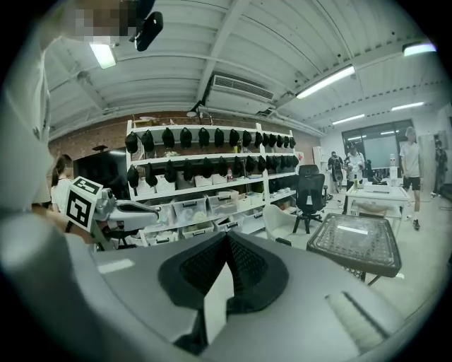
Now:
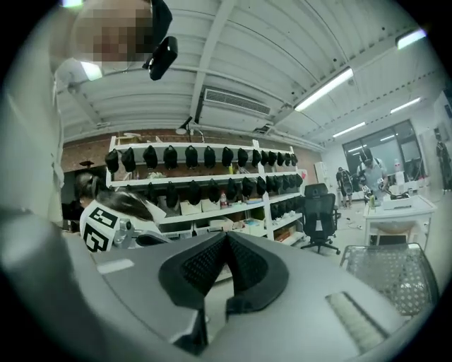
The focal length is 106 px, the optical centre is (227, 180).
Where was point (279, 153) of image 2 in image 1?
[279, 136]
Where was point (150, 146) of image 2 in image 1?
[167, 128]
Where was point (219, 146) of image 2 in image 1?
[227, 128]
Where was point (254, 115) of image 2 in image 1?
[258, 100]
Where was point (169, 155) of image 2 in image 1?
[185, 136]
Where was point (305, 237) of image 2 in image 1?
[298, 212]
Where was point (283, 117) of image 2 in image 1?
[285, 101]
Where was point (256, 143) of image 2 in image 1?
[259, 126]
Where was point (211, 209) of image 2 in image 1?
[220, 182]
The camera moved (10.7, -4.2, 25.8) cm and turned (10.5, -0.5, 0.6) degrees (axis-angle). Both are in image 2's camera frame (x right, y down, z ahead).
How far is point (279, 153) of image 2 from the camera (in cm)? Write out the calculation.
In image 1: (279, 136)
Lens distortion: too large to triangulate
Estimated depth ≈ 175.3 cm
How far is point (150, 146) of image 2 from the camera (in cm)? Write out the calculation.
In image 1: (167, 128)
Lens distortion: too large to triangulate
Estimated depth ≈ 97.8 cm
